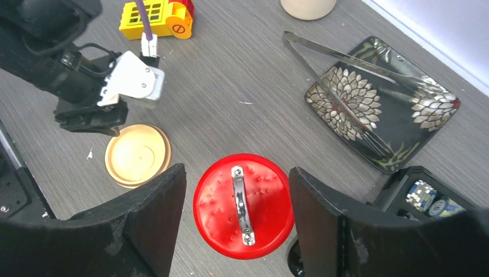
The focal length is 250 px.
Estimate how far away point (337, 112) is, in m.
0.43
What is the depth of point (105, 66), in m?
0.28
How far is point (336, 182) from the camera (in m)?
0.41
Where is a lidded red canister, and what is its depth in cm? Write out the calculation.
Pixel: (244, 205)
Edge pixels: (234, 154), (250, 258)
Span in the image = √((250 − 234)² + (258 − 154)²) = 105 px
Physical span ≈ 10.4 cm
Depth = focal length × physical span / span in the image = 250 × 10.4 / 105 = 24.8 cm
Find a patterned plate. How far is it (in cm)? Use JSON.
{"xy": [403, 138], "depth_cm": 40.8}
